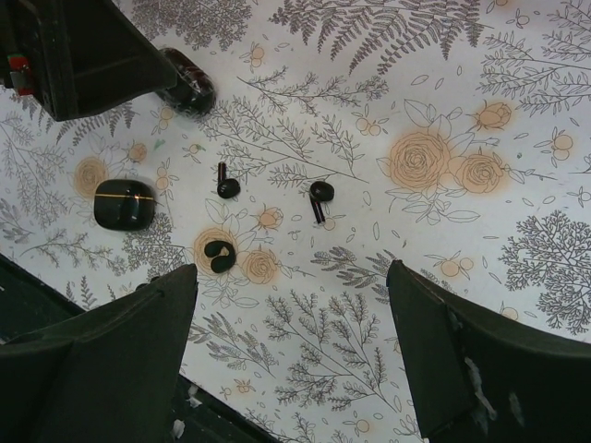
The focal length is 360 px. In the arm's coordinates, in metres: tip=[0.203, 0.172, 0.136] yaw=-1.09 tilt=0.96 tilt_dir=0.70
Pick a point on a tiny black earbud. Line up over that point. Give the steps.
Tiny black earbud: at (228, 186)
Spot straight below the gripper: (344, 260)
Gap right in the picture ~ -0.089 m
Gap up in the picture ~ 0.057 m
Picture right, in the arm's axes = (cos(yaw), sin(yaw)) = (cos(-1.09), sin(-1.09)) = (0.462, -0.887)
Picture up, in the arm's axes = (-sin(yaw), cos(yaw)) = (0.887, 0.462)
Move = gap right * picture right + gap up * picture up = -0.089 * (0.462, -0.887) + 0.057 * (0.887, 0.462) = (0.009, 0.105) m
Target = tip + move = (0.203, 0.172) + (0.009, 0.105) = (0.212, 0.277) m
Length of the move = sqrt(0.009**2 + 0.105**2) = 0.105 m
Lined up to begin with (within 0.02 m)? 0.105 >= 0.02, so no
